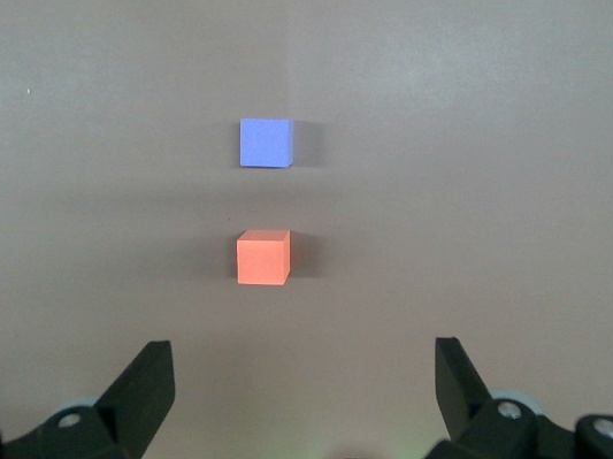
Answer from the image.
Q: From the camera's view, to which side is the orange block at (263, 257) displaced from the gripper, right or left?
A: Left
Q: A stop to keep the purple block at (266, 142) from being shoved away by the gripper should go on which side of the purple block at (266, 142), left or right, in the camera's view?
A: Left
